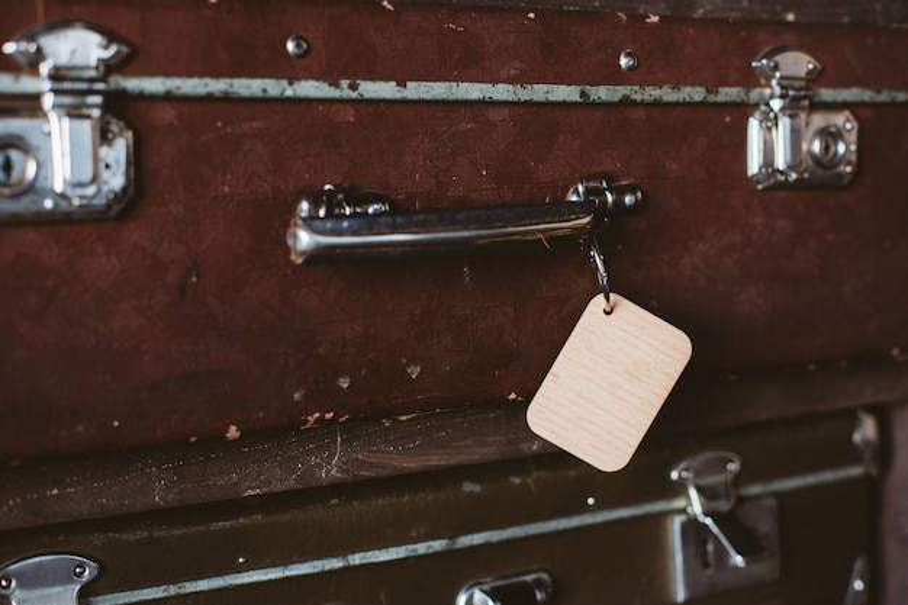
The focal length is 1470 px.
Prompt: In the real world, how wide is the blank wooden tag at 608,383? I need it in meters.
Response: Approximately 0.042 m.

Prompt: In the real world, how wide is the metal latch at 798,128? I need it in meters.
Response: Approximately 0.043 m.

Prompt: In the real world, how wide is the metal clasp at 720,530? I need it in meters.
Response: Approximately 0.045 m.

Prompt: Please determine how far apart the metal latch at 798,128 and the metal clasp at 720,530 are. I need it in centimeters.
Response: Approximately 16.8 cm.

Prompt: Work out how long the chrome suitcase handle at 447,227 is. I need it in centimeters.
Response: Approximately 12.3 cm.

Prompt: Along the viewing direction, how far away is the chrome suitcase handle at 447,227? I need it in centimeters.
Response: Approximately 50.6 cm.

